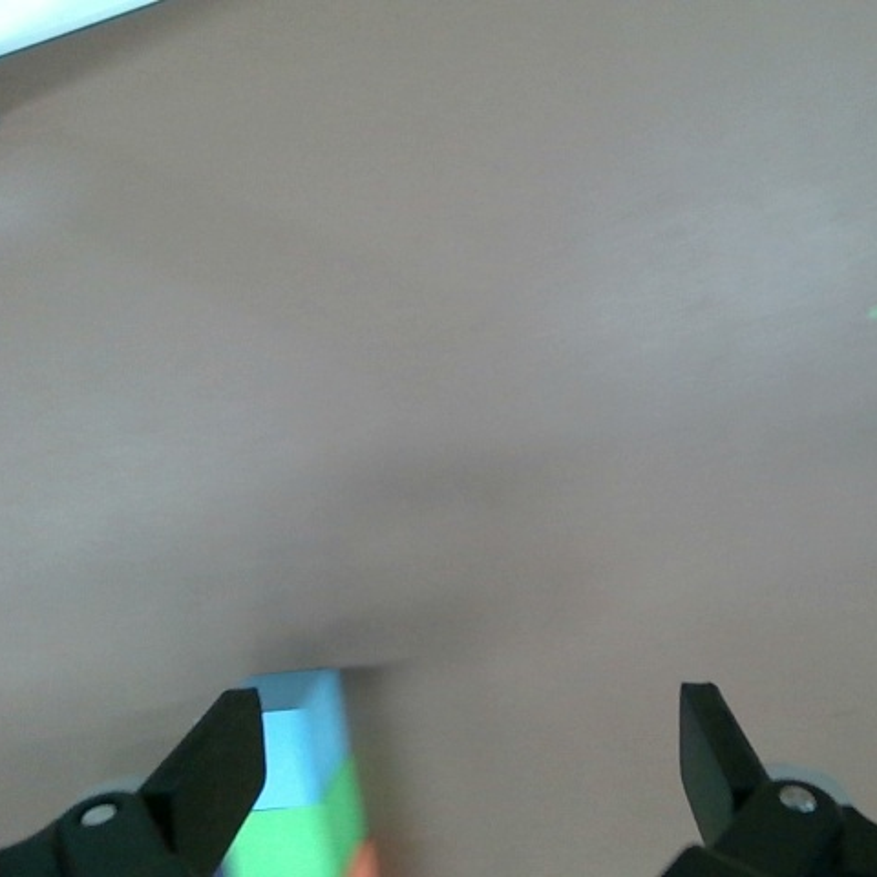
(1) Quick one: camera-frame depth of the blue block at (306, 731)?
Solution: 41.1 centimeters
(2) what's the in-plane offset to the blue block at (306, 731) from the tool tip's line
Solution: left: 11.2 centimeters, down: 13.8 centimeters
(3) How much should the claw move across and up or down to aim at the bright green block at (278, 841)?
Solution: left: 12.7 centimeters, down: 19.9 centimeters
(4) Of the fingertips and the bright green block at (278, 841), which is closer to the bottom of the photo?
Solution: the bright green block at (278, 841)
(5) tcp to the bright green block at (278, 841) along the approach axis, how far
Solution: 22.2 centimeters
